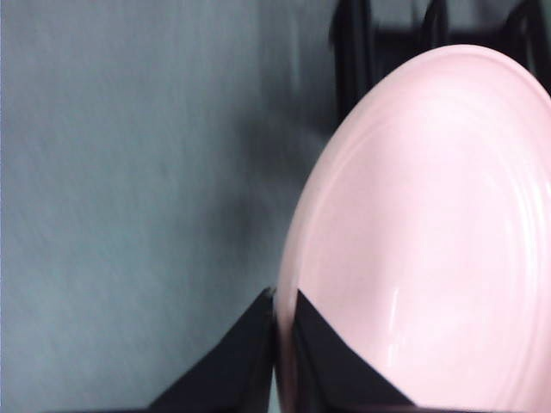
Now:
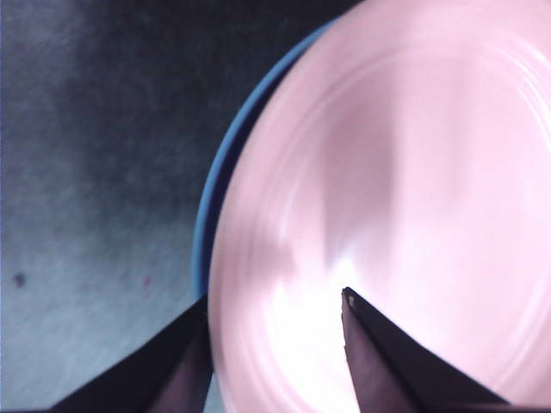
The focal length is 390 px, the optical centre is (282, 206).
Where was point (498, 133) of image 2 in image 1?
out of view
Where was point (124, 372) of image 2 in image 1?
on the gripper
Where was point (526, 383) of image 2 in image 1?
out of view
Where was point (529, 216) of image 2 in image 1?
out of view
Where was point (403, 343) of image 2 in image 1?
on the gripper
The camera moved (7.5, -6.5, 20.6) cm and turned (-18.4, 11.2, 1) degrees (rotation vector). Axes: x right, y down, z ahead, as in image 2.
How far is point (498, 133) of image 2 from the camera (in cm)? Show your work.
In image 1: out of view, so can't triangulate
Estimated depth ≈ 15.9 cm
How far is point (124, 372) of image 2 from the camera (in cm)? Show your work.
In image 1: it moves with the camera, so can't triangulate
Estimated depth ≈ 7.8 cm
